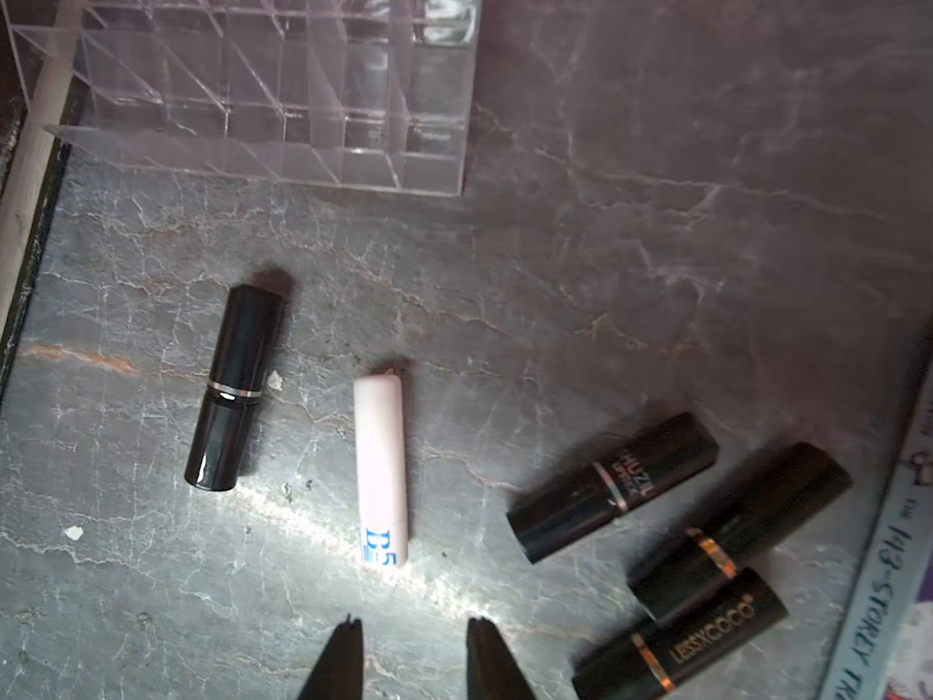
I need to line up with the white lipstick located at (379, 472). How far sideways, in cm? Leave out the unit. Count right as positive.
-1.2
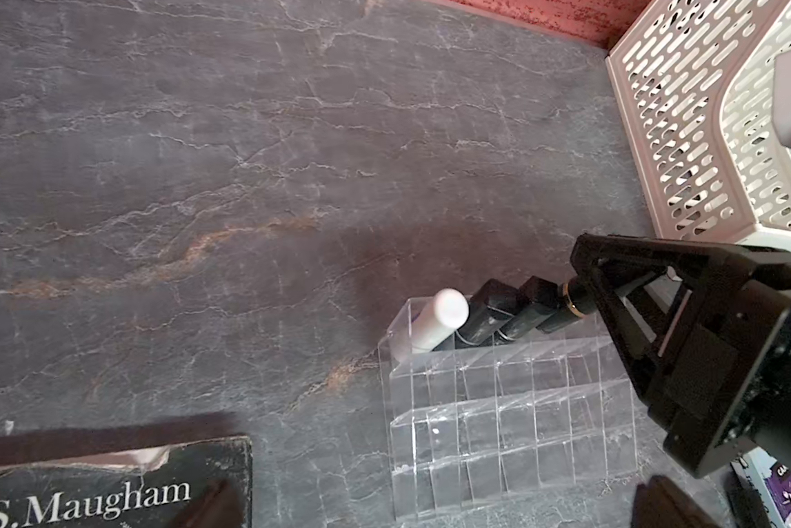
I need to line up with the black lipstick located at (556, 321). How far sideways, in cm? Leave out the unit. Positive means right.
+6.4
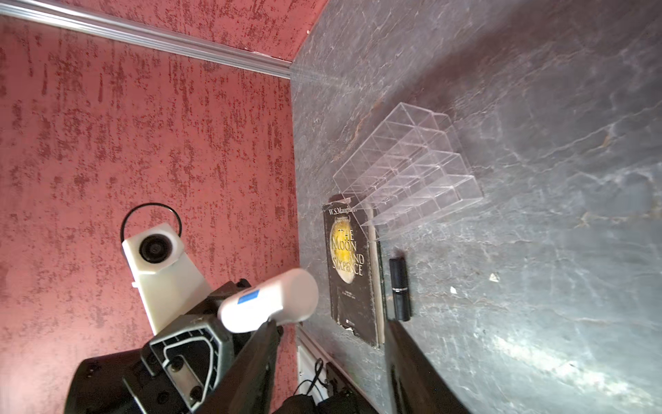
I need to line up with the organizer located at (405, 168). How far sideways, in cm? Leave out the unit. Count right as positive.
+10.3
